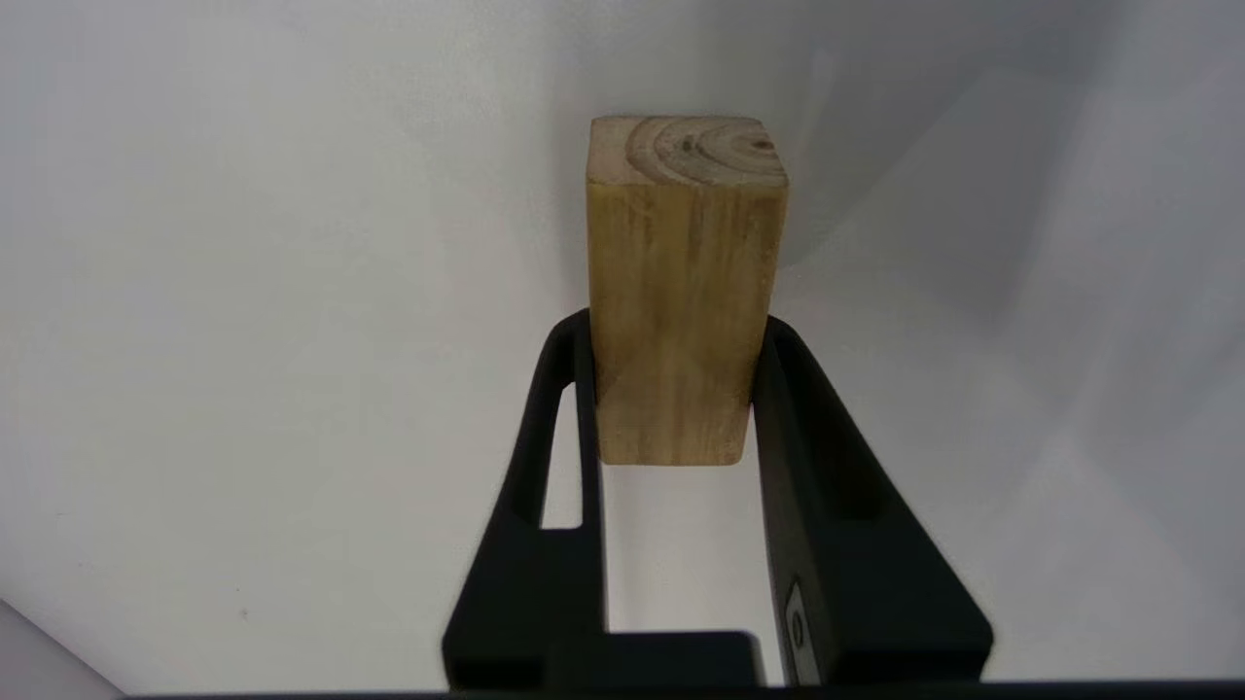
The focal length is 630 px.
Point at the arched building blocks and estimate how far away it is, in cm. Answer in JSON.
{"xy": [686, 283], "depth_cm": 9.4}
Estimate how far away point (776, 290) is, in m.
0.126
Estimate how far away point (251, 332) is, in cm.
15.9
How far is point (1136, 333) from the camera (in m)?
0.119
